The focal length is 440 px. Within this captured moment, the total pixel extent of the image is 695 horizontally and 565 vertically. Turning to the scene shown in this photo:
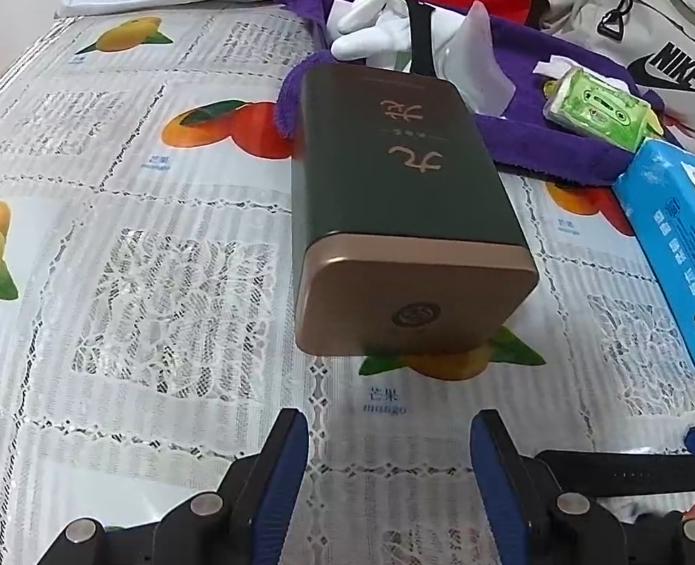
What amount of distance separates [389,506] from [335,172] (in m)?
0.12

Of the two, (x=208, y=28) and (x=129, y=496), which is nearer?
(x=129, y=496)

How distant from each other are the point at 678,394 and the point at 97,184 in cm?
34.4

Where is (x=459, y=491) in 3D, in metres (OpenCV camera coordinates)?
(0.042, 0.080, 0.149)

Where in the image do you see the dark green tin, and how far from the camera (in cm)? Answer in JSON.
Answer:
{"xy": [404, 200], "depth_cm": 14.2}

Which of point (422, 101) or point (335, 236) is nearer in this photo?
point (335, 236)

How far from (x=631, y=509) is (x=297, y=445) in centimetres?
16.3

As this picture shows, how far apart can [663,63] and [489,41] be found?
288 mm

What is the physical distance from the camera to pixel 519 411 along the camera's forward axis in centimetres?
17.4

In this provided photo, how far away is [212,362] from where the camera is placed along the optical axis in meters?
0.16

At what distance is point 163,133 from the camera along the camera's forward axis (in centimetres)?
23.4

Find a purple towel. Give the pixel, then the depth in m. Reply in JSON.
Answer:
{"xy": [546, 135], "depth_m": 0.242}

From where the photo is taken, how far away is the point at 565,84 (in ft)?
0.93

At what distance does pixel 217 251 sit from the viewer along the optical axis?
0.19 meters

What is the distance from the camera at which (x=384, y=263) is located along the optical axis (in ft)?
0.42

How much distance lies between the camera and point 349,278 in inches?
5.20

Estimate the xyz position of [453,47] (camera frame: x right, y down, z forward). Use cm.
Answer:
(6.7, -16.0, 25.9)

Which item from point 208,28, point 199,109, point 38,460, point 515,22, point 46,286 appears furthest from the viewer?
point 515,22

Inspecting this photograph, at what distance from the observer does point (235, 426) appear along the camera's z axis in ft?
0.49
